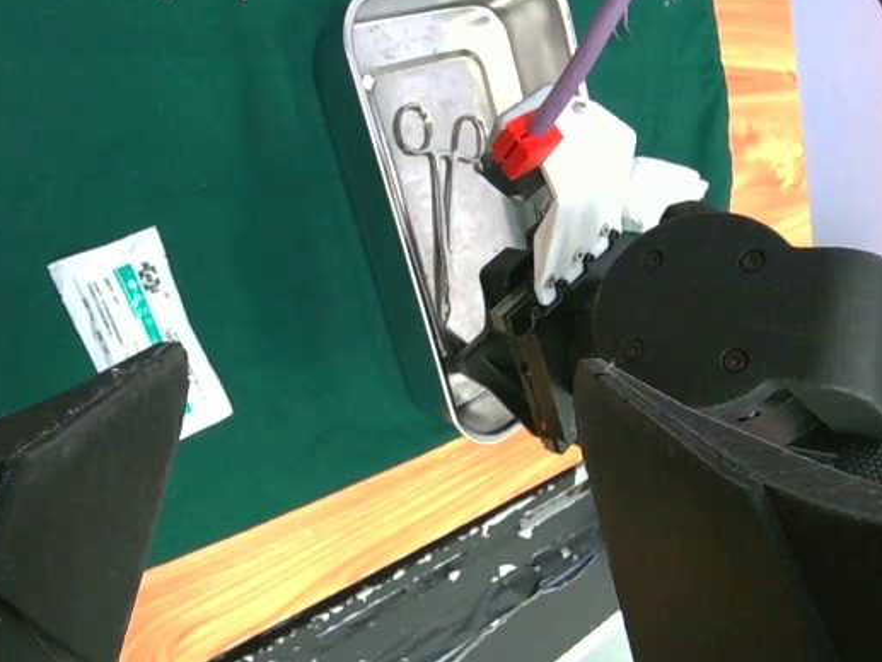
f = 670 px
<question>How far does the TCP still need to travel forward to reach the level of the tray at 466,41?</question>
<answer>286 millimetres</answer>
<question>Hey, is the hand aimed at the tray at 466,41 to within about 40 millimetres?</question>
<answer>no</answer>
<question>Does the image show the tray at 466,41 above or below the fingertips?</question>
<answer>above</answer>
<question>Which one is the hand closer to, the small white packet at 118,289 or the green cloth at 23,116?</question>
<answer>the small white packet</answer>
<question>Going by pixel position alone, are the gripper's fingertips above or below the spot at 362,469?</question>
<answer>above</answer>
